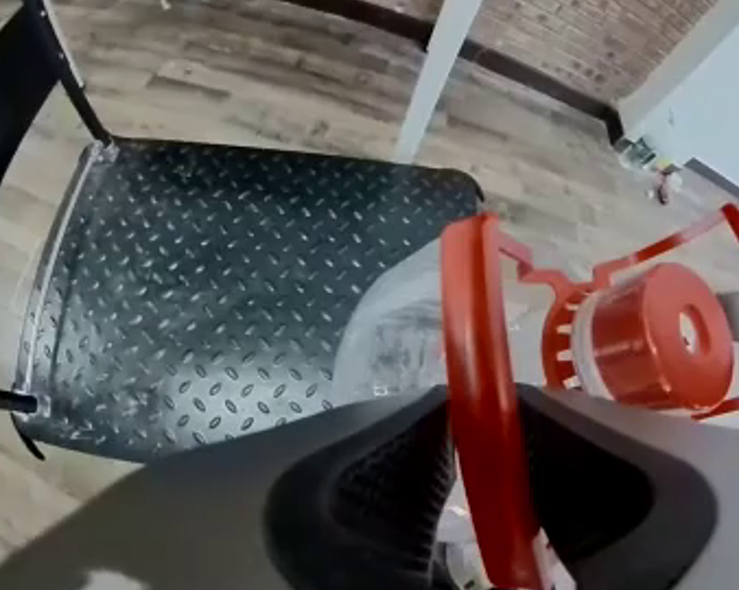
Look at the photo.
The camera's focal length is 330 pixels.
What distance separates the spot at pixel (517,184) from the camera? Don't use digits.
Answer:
Ninety-five centimetres
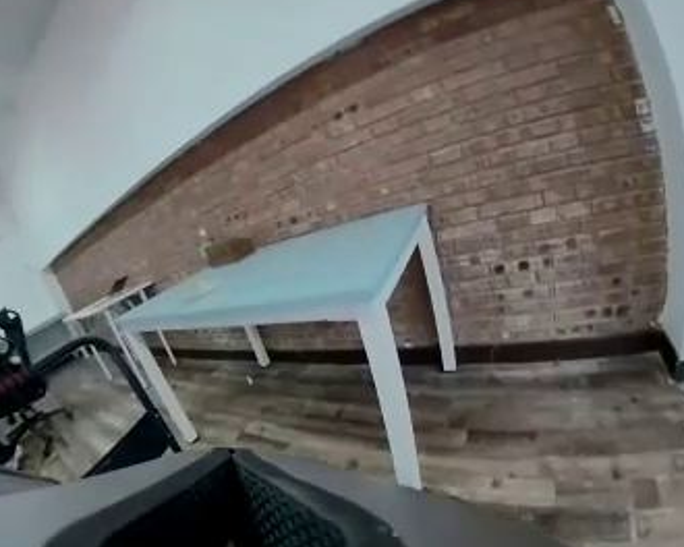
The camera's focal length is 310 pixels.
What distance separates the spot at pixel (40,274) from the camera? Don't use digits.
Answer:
Two hundred ninety-eight centimetres
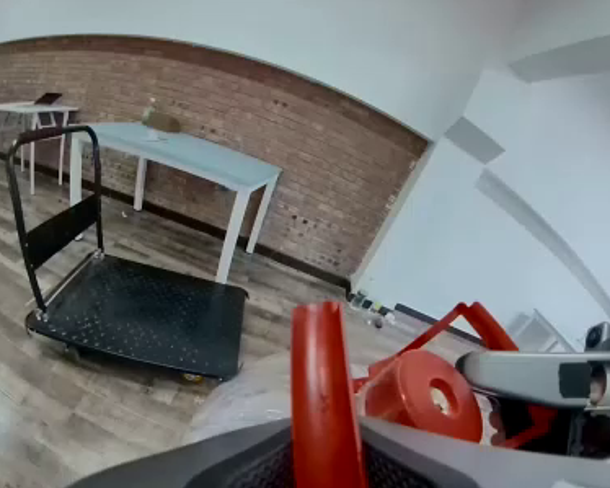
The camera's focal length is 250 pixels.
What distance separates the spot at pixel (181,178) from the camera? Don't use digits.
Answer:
One hundred ninety-seven centimetres
